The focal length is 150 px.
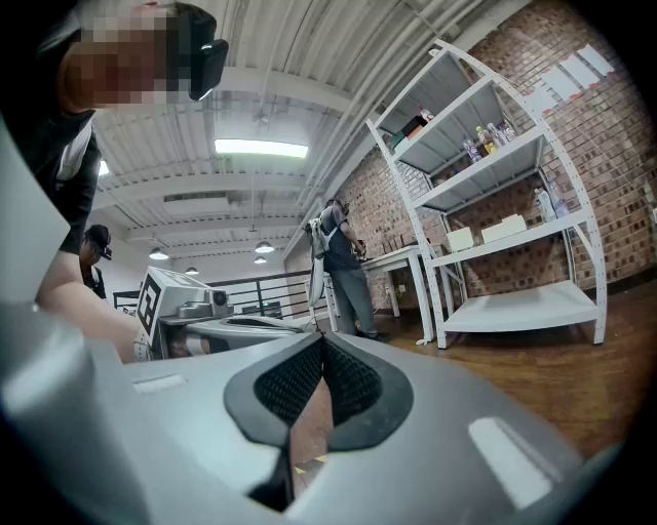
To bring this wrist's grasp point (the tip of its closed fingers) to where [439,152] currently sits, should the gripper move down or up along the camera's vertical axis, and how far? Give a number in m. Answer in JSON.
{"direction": "up", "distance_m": 0.915}

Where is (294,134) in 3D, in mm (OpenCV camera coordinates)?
(-503, -1828, 1890)

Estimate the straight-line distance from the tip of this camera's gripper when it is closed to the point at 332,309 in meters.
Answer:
1.81

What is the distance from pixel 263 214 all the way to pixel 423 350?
393.1 centimetres

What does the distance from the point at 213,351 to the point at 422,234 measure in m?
1.10

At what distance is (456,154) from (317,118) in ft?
5.87

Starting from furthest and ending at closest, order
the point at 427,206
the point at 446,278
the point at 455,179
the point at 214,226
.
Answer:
the point at 214,226
the point at 446,278
the point at 427,206
the point at 455,179

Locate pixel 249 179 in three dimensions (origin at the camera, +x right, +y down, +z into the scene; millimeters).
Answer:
(-1344, -1360, 2324)

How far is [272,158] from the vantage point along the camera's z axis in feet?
7.26

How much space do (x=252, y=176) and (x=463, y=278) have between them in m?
3.07

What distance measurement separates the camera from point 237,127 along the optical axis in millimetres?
1495

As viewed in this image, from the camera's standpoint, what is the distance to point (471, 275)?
104.5cm

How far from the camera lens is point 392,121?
1.01 meters

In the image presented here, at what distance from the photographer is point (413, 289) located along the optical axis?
5.192 feet

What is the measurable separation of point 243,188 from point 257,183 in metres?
0.25

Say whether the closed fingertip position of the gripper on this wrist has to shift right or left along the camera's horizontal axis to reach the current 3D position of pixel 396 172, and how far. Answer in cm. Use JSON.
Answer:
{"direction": "right", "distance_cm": 50.2}

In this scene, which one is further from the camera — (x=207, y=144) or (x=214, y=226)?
(x=214, y=226)

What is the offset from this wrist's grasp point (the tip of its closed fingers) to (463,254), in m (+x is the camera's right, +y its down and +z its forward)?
(0.731, -0.076, 0.570)

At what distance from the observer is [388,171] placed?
66.12 inches

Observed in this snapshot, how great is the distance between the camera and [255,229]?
11.744 ft

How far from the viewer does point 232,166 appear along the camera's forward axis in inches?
82.21

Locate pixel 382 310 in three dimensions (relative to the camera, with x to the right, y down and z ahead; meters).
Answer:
(0.747, 0.708, 2.023)

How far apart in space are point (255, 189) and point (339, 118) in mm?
1732

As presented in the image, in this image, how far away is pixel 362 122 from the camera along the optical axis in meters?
1.60

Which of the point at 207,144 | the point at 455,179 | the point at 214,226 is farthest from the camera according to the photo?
the point at 214,226

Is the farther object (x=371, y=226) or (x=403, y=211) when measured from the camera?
(x=371, y=226)
